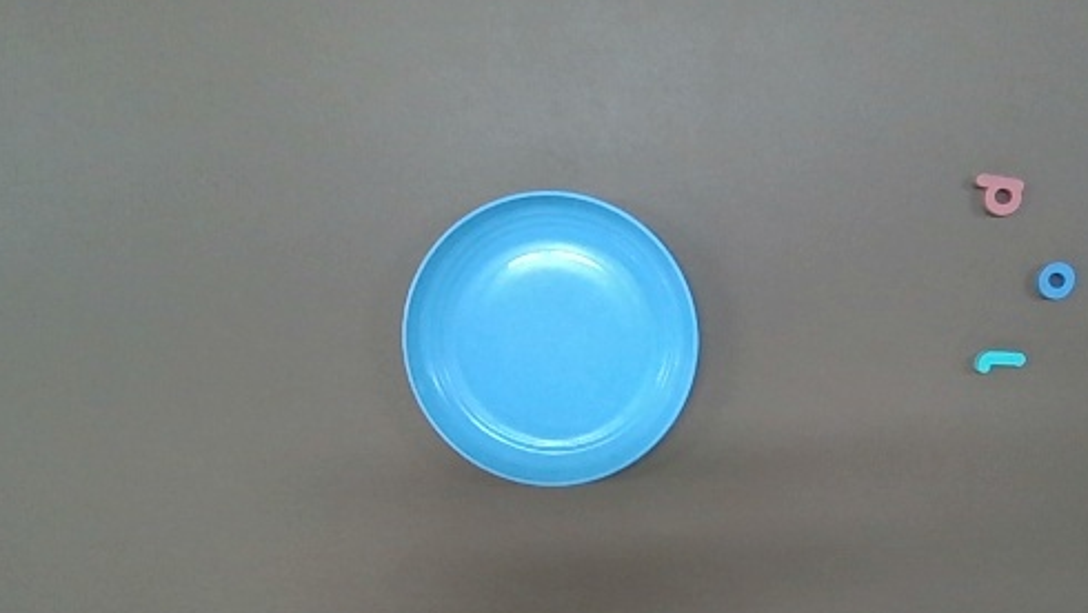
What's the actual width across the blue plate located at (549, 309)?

Looks like 19.7 centimetres.

